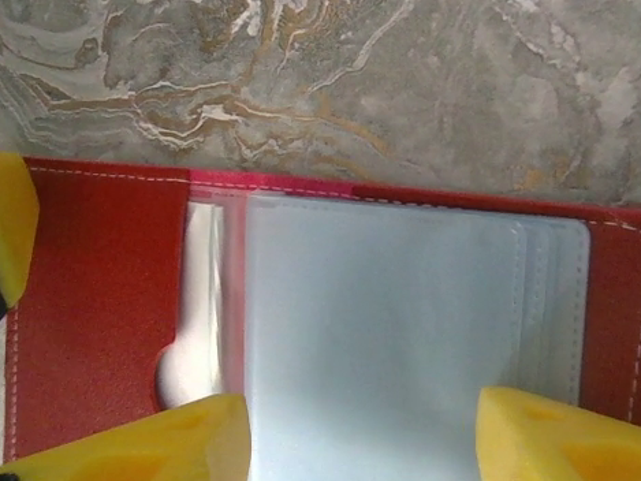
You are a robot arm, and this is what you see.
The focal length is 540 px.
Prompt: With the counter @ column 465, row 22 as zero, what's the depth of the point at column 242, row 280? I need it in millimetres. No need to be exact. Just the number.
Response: 27

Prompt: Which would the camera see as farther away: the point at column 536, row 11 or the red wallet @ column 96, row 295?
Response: red wallet @ column 96, row 295

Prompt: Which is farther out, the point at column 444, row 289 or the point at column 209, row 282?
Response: point at column 209, row 282

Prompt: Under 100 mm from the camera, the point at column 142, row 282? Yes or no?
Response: No.

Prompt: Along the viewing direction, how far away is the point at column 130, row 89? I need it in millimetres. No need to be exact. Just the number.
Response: 138

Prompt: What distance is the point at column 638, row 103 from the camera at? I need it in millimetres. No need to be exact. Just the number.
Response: 85

